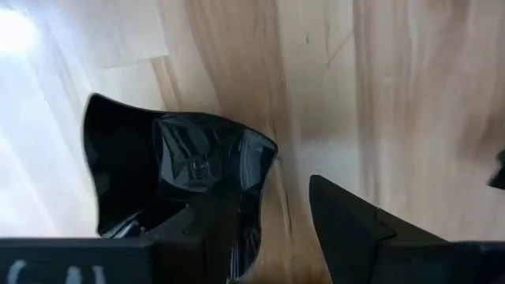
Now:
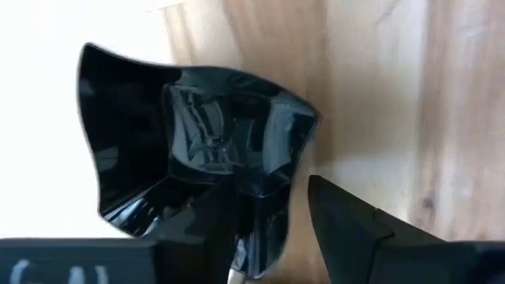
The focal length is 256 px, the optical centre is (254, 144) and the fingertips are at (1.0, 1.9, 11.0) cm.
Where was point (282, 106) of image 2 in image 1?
[252, 138]
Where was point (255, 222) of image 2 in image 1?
[234, 233]
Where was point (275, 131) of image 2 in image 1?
[248, 156]
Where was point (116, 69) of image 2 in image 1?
[116, 114]
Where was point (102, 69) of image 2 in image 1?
[102, 114]
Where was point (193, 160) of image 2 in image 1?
[178, 178]
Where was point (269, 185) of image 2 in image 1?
[245, 200]
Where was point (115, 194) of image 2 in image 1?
[111, 215]
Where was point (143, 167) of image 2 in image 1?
[136, 193]
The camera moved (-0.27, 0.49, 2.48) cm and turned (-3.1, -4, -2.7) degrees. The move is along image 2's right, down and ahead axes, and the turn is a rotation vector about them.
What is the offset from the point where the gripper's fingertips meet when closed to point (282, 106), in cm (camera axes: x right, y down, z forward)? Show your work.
Match in image 1: (252, 138)
Lens distortion: small
Corrected for the turn = (252, 138) rotated by (3.1, 4, 2.7) degrees = (271, 124)
Shift in y = 124 - 106 = 18 px
Pixels from centre = 124 - 144 = -20 px
Depth = (focal length * move down - pixels from centre * move ahead) / shift = (256 * 0.49 - (-20) * 2.48) / 18 = (125.44 - (-49.6)) / 18 = 175.04 / 18 = 9.7 cm
Right of the camera = (x - centre x) * depth / focal length = (282 - 254) * 9.7 / 256 = 1.1 cm
Down from the camera = (y - centre y) * depth / focal length = (106 - 144) * 9.7 / 256 = -1.4 cm
Offset = (right, down, depth) - fingertips = (1.1, -1.4, 9.7) - (1.0, 1.9, 11.0) = (0.1, -3.3, -1.3) cm
Between the fingers? no
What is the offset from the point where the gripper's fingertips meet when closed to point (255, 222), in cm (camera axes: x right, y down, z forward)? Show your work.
Match in image 1: (234, 233)
Lens distortion: small
Corrected for the turn = (234, 233) rotated by (3.1, 4, 2.7) degrees = (248, 217)
Shift in x = 248 - 255 = -7 px, too small to triangulate
Depth by eye: about 11.6 cm
Right of the camera = (x - centre x) * depth / focal length = (255 - 254) * 11.6 / 256 = 0.0 cm
Down from the camera = (y - centre y) * depth / focal length = (222 - 144) * 11.6 / 256 = 3.5 cm
Offset = (right, down, depth) - fingertips = (0.0, 3.5, 11.6) - (1.0, 1.9, 11.0) = (-1.0, 1.6, 0.6) cm
Between the fingers? maybe
